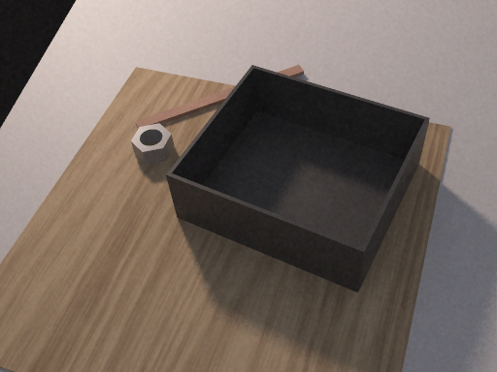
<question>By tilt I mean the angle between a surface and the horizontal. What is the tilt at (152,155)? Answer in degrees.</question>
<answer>Roughly 89 degrees.</answer>
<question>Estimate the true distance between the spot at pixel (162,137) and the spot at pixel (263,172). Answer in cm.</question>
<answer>Roughly 8 cm.</answer>
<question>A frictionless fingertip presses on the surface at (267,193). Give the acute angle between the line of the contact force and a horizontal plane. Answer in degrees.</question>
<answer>Roughly 90 degrees.</answer>
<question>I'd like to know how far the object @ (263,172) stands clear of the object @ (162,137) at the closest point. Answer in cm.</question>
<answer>Roughly 3 cm.</answer>
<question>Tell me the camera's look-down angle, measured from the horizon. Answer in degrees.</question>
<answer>Roughly 51 degrees.</answer>
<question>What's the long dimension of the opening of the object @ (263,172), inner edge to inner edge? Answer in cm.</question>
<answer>Roughly 12 cm.</answer>
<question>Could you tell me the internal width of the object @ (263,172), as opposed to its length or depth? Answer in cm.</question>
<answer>Roughly 11 cm.</answer>
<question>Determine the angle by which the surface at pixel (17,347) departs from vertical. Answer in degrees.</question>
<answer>Roughly 90 degrees.</answer>
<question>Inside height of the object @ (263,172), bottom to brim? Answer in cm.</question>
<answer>Roughly 4 cm.</answer>
